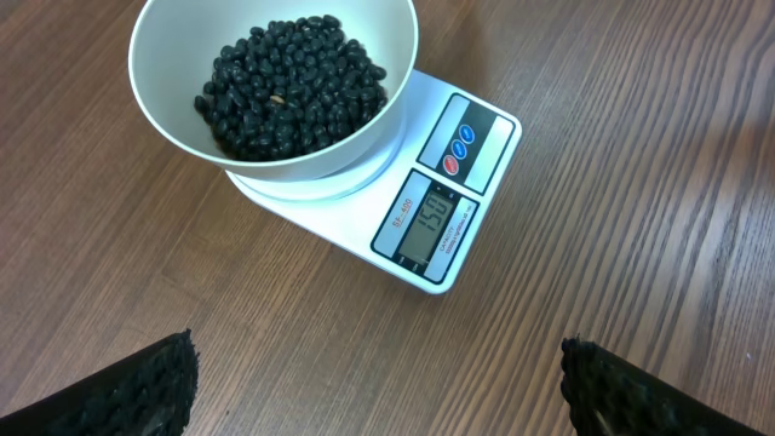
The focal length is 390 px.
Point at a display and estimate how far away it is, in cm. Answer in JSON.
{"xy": [418, 244], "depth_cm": 27.4}
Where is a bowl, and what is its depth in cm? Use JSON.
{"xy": [184, 28], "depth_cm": 25.7}
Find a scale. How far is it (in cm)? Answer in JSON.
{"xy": [396, 207], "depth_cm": 27.9}
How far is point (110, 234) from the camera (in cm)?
30.0
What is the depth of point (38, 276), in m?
0.291
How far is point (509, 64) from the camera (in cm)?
34.1
